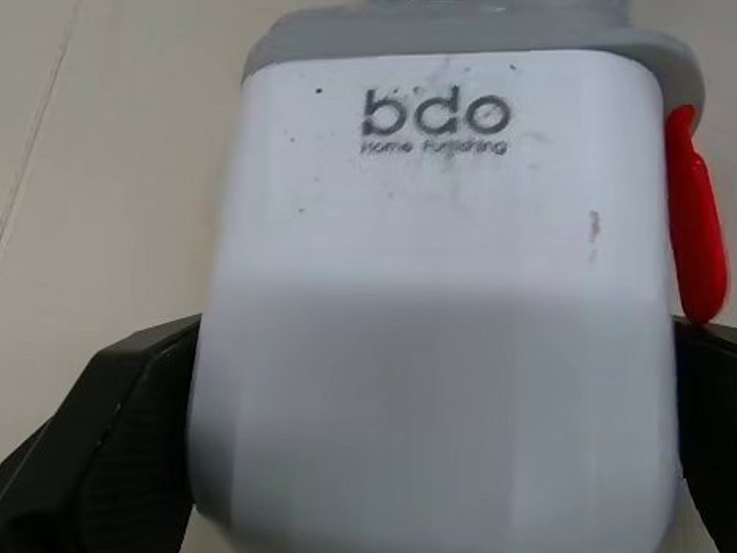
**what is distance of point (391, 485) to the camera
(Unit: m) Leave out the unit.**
0.068

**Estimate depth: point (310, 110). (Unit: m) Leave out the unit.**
0.086

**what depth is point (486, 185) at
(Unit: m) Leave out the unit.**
0.077

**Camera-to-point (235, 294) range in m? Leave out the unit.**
0.078

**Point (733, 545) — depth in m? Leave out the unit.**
0.073

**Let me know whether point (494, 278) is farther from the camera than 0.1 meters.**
No.

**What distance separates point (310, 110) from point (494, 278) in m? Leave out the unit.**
0.035

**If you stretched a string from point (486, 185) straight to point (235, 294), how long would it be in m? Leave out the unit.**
0.034

